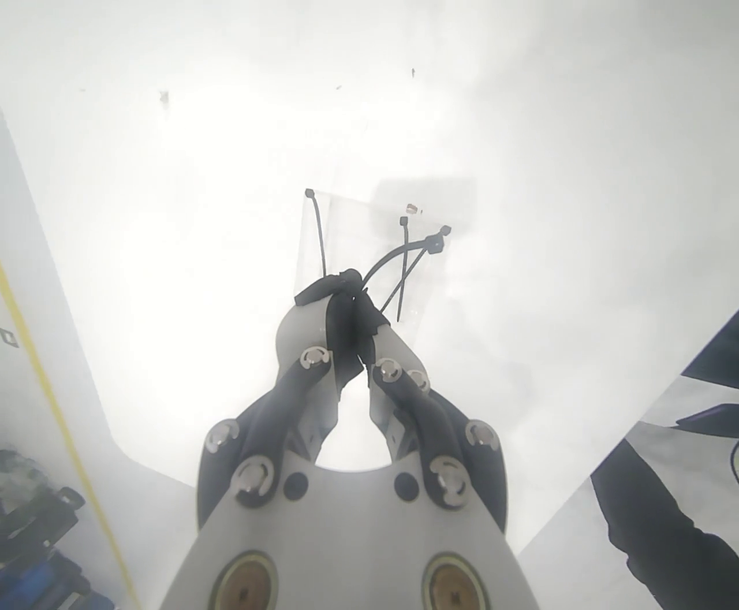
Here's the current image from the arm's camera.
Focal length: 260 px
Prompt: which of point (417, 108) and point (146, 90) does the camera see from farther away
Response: point (146, 90)

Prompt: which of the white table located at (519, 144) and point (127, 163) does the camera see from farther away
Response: point (127, 163)

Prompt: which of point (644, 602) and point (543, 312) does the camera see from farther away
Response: point (644, 602)

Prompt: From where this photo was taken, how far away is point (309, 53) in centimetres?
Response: 16.8 centimetres

